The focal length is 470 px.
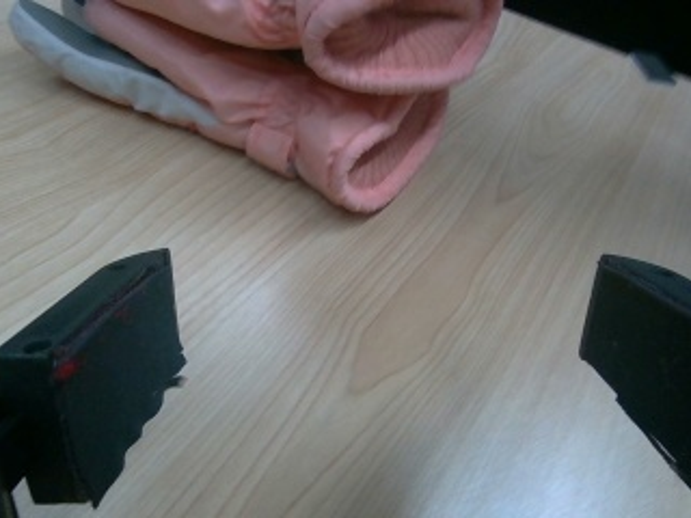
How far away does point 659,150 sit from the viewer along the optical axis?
28.4 centimetres

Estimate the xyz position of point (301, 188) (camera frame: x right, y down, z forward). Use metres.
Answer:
(-0.020, -0.032, 0.215)

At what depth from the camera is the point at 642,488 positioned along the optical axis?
146mm

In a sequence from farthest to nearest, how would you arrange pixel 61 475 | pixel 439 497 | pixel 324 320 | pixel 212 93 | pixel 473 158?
pixel 473 158, pixel 212 93, pixel 324 320, pixel 439 497, pixel 61 475

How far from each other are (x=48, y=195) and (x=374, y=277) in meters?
0.138

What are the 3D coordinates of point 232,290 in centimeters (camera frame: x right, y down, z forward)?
(-4.2, 1.2, 17.2)

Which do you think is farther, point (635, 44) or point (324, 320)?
point (635, 44)

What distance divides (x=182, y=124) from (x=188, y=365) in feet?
0.403

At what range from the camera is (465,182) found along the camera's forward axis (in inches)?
9.24

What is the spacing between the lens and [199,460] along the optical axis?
132mm

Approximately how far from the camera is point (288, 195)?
0.210 metres

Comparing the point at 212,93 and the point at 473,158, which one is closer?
the point at 212,93

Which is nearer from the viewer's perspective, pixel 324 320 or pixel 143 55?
pixel 324 320

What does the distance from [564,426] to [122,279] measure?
144 millimetres

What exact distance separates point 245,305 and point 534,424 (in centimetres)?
10.6

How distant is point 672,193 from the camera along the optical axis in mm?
255

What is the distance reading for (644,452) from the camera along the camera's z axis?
0.505ft

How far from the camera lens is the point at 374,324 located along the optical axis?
171 mm

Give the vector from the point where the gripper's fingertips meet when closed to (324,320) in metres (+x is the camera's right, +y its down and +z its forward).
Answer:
(-0.016, 0.016, 0.056)

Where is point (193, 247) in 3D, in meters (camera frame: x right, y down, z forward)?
(-0.060, -0.005, 0.182)

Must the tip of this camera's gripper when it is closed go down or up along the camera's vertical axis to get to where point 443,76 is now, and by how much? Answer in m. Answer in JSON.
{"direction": "up", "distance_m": 0.076}

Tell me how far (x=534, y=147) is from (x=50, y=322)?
0.258m

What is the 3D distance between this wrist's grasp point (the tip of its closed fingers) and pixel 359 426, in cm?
5.6

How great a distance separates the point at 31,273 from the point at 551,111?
0.957ft

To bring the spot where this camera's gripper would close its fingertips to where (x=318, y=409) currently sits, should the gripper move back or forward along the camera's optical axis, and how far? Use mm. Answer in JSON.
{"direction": "forward", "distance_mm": 34}

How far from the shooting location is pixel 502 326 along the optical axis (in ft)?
0.588

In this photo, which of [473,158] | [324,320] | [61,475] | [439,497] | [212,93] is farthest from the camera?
[473,158]
